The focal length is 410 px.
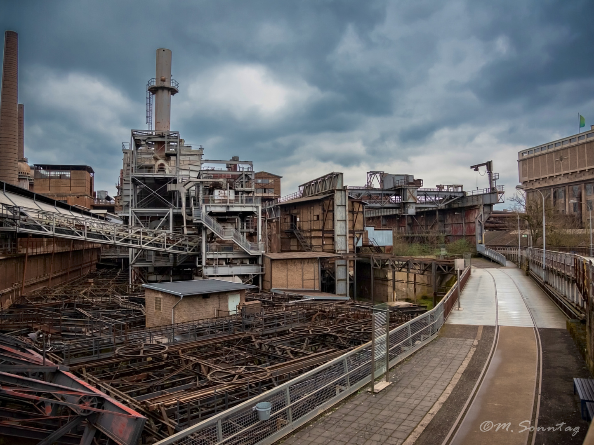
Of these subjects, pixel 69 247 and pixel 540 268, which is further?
pixel 69 247

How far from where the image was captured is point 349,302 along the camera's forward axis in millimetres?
26860

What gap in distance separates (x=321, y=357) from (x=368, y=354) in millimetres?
2614

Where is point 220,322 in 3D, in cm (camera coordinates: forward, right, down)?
(1919, -353, 464)

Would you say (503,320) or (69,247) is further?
(69,247)

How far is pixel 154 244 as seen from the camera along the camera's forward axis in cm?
3640

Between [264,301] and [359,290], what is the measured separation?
21670mm

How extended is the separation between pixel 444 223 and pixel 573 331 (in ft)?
162

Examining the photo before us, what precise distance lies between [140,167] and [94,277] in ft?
47.4

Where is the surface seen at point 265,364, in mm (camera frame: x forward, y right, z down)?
(13711, -1032, 4702)

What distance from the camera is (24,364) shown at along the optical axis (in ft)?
40.4

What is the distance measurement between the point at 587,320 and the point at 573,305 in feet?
17.8

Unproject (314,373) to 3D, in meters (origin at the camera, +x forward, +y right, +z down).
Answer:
(8.86, 0.38, 3.25)

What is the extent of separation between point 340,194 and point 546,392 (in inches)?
1240

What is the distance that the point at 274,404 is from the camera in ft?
26.3

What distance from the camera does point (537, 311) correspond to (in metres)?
18.4

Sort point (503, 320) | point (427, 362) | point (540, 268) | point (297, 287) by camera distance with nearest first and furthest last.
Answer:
point (427, 362), point (503, 320), point (540, 268), point (297, 287)

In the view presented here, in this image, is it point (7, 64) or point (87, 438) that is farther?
point (7, 64)

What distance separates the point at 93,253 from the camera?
2245 inches

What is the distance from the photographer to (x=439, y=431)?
7794mm

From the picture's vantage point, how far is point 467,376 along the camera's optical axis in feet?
35.1

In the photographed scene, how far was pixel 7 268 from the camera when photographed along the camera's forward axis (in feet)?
91.2

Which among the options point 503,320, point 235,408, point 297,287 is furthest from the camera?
point 297,287
